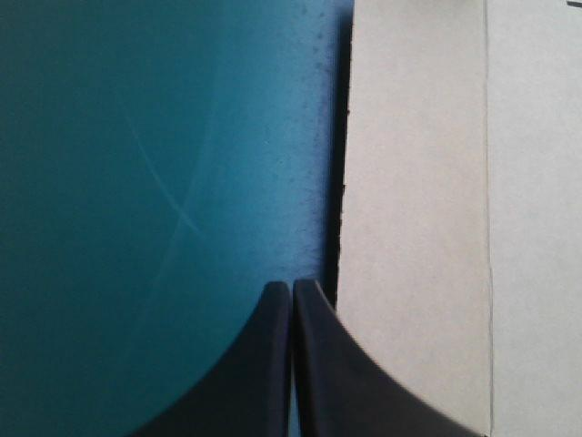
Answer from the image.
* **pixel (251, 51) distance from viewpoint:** 0.273 m.
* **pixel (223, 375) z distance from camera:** 0.075 m.
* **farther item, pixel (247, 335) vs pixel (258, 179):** Pixel (258, 179).
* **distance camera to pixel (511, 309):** 0.265 m.
